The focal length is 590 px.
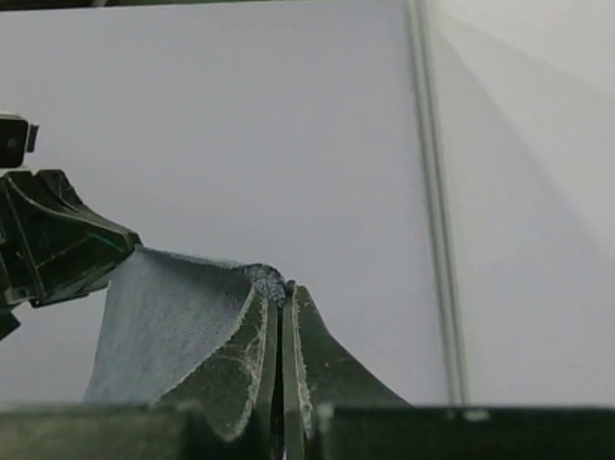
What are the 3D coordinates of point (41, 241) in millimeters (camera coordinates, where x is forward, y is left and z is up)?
(408, 188, -8)

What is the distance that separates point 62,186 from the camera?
44.7 cm

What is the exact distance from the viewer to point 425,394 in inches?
44.05

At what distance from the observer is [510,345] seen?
0.983m

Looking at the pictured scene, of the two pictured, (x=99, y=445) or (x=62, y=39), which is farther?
(x=62, y=39)

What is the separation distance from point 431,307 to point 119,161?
0.616 metres

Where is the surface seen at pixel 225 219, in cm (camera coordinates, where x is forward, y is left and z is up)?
(93.2, 13.1, 1.7)

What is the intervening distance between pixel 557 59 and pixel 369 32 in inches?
13.17

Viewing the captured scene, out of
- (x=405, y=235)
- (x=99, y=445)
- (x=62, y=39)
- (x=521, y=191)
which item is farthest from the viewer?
(x=405, y=235)

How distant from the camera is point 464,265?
3.445 feet

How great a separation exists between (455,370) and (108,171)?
72.0 centimetres

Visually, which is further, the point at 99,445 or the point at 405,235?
the point at 405,235

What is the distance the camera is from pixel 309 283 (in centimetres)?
99.8

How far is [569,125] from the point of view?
798mm

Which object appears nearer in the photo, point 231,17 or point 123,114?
point 123,114

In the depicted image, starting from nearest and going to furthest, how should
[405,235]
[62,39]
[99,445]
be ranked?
[99,445], [62,39], [405,235]

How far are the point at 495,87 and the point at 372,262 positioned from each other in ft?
1.168

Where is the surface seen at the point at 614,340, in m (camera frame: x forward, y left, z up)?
(0.802, -0.414, -0.150)

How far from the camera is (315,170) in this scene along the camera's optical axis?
985mm

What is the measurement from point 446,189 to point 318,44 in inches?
13.41

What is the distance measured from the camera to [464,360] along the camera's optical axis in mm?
1104

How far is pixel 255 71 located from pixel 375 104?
220 millimetres

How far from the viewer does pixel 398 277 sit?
1068mm
